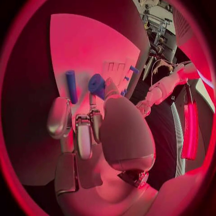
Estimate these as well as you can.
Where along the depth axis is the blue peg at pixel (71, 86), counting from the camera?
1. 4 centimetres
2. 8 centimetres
2. 8 centimetres
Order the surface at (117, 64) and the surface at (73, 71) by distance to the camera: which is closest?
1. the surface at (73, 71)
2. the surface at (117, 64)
1. the surface at (73, 71)
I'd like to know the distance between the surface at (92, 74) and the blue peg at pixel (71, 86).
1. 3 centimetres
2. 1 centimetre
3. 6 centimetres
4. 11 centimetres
3. 6 centimetres
